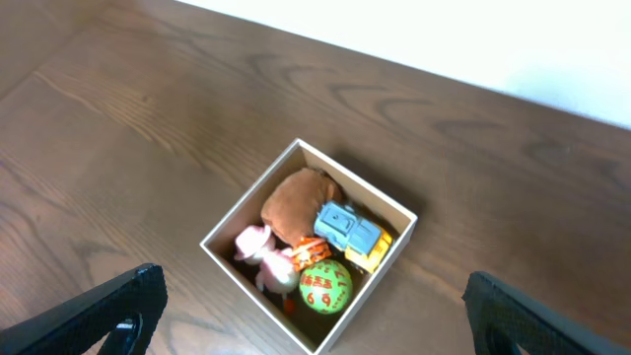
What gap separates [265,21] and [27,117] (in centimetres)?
57.5

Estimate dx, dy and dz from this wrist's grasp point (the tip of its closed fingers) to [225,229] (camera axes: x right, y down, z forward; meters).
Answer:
(-0.110, 0.032, 0.307)

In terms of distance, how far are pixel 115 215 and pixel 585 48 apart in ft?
2.44

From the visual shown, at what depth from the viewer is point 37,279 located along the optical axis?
522 millimetres

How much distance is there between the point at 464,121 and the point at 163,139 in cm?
54.2

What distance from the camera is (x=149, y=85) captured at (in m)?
0.69

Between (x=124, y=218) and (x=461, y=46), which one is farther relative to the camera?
(x=124, y=218)

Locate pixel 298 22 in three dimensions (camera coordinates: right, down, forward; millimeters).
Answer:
(-29, -314, 649)

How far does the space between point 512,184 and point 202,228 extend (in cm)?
47.4

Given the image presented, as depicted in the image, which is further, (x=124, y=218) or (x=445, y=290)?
(x=124, y=218)

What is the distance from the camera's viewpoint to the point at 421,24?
0.50 metres

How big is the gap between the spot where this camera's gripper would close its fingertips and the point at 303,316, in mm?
360

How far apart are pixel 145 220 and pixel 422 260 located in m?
0.45

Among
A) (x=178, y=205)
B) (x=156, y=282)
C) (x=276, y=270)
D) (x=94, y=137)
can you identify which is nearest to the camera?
(x=156, y=282)

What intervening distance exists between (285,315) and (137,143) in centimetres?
43.7

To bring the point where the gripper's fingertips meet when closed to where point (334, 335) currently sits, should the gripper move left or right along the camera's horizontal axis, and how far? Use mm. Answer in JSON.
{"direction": "right", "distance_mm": 24}

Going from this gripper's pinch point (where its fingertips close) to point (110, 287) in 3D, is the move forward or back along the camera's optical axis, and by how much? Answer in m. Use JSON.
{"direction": "back", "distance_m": 0.017}

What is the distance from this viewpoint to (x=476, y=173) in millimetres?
476

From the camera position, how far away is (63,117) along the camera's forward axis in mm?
687

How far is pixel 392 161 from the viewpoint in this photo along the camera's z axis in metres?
0.51

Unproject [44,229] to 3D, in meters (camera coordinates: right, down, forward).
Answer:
(-0.478, 0.095, 0.565)

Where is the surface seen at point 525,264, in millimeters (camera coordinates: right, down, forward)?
(276, 115, 411)

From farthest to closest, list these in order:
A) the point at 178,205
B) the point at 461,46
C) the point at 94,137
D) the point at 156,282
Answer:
the point at 94,137
the point at 178,205
the point at 461,46
the point at 156,282

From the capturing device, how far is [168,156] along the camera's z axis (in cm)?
59.0

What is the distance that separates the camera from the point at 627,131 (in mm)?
465

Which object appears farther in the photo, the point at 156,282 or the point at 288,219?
the point at 288,219

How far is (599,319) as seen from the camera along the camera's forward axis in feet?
1.22
